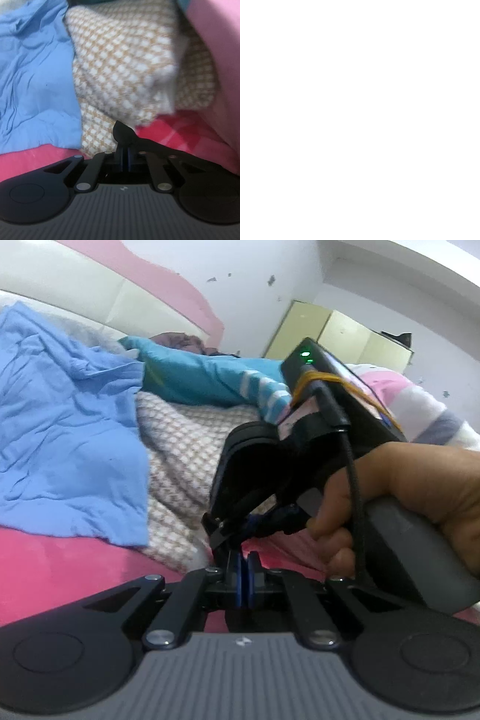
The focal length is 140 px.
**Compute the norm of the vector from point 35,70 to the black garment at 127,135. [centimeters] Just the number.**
16.2

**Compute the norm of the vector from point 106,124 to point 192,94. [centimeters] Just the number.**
11.3

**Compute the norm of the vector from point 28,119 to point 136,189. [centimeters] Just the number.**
20.8

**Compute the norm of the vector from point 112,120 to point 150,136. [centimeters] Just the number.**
5.9

